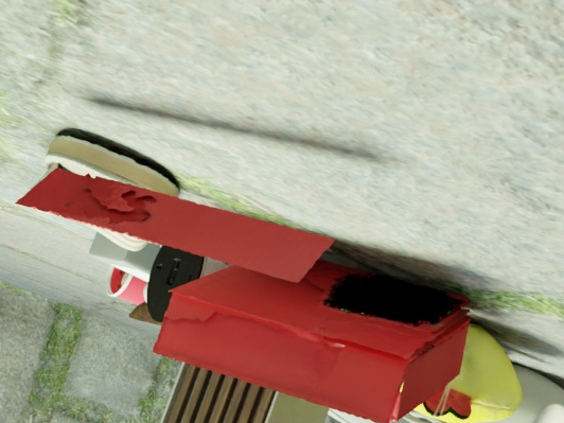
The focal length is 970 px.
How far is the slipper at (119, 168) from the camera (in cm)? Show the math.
Edges: (71, 128), (174, 197)
Actual size parallel to the image plane ≈ 10.3 cm
Size in the image = √((174 − 71)² + (197 − 128)²) = 124 px
Distance from the camera = focal length × actual size ÷ size in the image = 970 × 10.3 ÷ 124 = 80.6 cm
